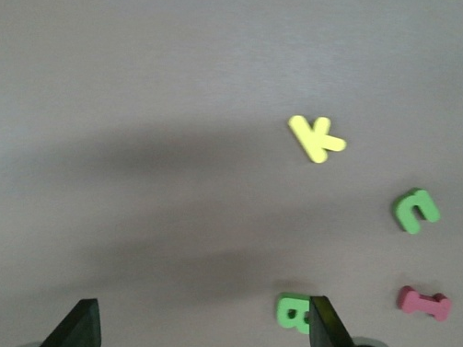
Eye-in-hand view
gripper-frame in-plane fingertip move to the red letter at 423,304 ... 14.3 centimeters to the right, 3.7 centimeters down
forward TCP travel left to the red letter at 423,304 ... 6.9 centimeters
